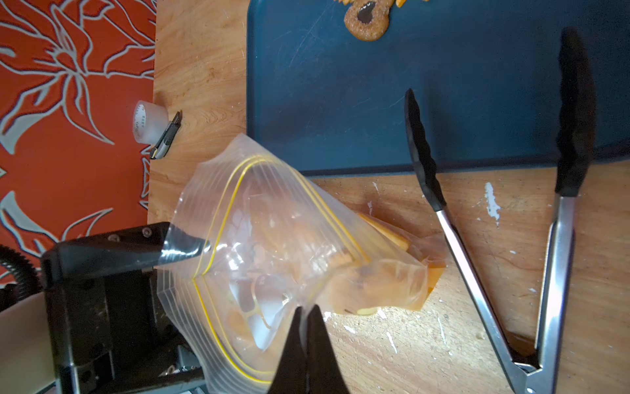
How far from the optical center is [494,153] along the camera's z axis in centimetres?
17.8

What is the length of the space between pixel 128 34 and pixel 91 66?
0.414ft

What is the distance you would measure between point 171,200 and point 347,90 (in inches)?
18.96

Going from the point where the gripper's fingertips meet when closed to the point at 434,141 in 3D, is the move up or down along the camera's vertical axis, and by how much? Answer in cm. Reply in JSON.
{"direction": "up", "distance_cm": 9.4}

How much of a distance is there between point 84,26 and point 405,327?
844mm

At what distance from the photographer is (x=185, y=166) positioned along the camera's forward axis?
0.490 metres

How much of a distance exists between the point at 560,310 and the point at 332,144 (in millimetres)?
221

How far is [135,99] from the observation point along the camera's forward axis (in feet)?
1.964

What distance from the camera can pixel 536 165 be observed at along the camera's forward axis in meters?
0.158

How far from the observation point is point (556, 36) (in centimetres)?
15.8

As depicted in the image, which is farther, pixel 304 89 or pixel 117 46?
pixel 117 46

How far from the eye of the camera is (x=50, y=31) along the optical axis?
477 millimetres

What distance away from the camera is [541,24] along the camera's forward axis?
16.2 centimetres

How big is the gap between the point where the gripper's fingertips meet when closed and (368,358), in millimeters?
201

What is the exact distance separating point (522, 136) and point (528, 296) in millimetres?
115

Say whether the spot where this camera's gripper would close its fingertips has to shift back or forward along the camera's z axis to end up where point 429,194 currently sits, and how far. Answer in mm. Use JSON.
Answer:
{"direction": "forward", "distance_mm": 77}

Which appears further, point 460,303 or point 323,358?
point 460,303

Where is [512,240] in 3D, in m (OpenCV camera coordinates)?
(0.162, 0.036, 0.174)

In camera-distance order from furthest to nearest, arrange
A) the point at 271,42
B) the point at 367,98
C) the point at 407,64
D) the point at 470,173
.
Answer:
the point at 271,42 → the point at 367,98 → the point at 407,64 → the point at 470,173

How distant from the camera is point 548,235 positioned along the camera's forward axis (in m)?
0.150

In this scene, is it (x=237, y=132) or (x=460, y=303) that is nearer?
(x=460, y=303)

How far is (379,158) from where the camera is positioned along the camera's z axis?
0.233 m

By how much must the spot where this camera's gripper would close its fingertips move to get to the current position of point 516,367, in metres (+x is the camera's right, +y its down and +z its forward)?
(0.150, 0.067, 0.064)

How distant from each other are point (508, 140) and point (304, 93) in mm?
216

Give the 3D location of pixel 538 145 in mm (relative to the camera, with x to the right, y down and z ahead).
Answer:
(171, -32, 164)

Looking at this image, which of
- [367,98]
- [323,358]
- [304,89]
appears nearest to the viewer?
[323,358]

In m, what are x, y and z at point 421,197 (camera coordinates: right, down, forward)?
(0.109, 0.004, 0.212)
